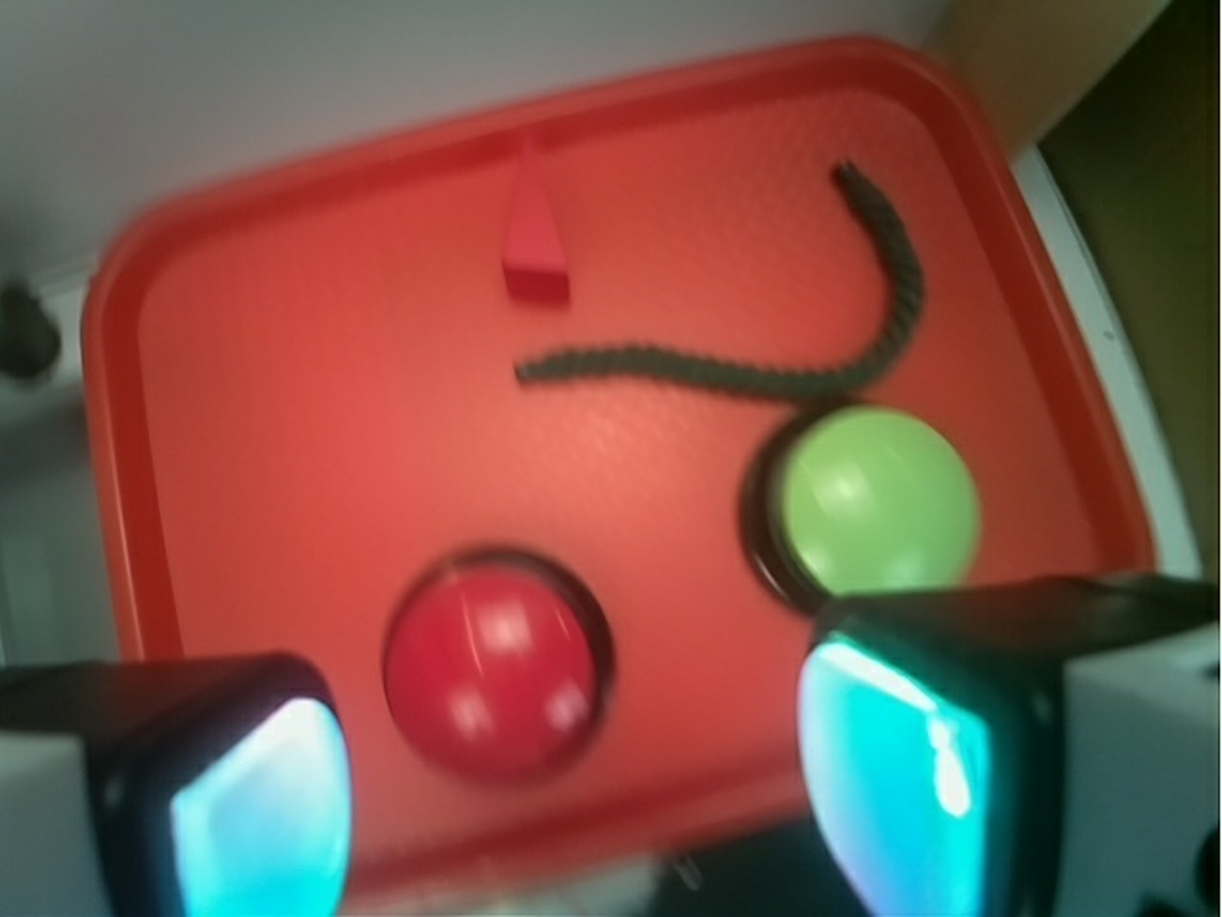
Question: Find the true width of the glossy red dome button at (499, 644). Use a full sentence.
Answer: The estimated width of the glossy red dome button at (499, 644) is 79 mm.

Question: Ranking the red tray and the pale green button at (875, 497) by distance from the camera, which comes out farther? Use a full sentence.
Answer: Checking the red tray against the pale green button at (875, 497), the farther from the camera turns out to be the red tray.

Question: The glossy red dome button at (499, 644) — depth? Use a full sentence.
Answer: The distance between the lens and the glossy red dome button at (499, 644) is 213 mm.

